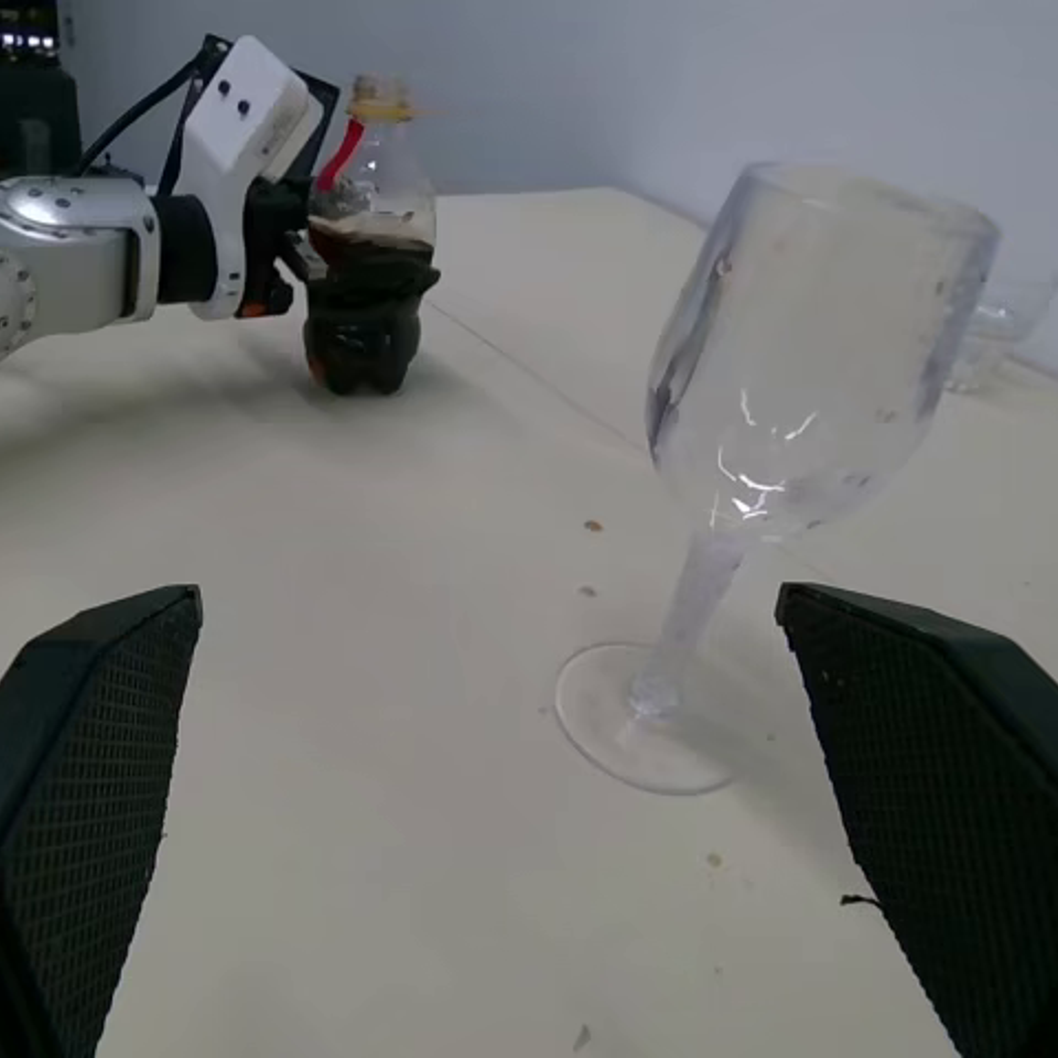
the drink at column 369, row 247 broader than 8.5 cm
Format: JSON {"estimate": false}
What's the end-to-end length of the drink at column 369, row 247, in centimetres? Format: JSON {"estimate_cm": 14.8}
How far away does the drink at column 369, row 247 sit from the point where this was shot, in centimetres? Format: JSON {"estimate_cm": 41.0}
